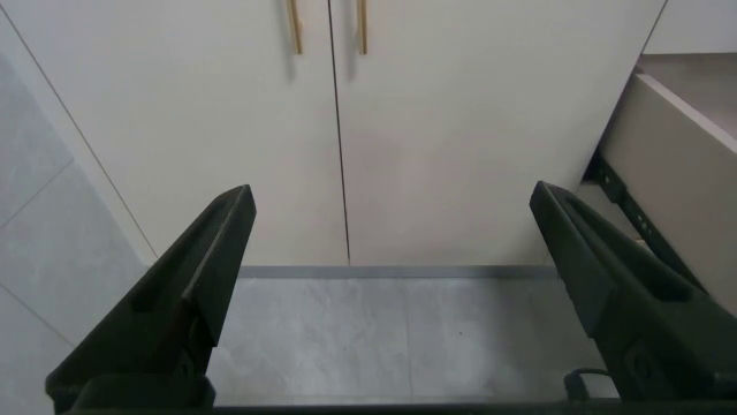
Input: What's the z-distance of the double cabinet doors @ (346, 117) from the camera?
Output: 54.4 cm
Input: What depth would a depth sensor at the camera report for point (336, 20)?
Output: 45.3 cm
Input: How far off is point (557, 63) from whoever took this picture?
Output: 48.8 cm
Input: What depth does the camera see point (71, 191) at?
Output: 59.7 cm
Input: Along the camera's depth axis, how much farther is point (447, 186) than point (639, 149)?
Output: 13.2 cm
Input: Which one is deeper in the image, point (104, 143) or point (705, 234)?
Output: Point (104, 143)
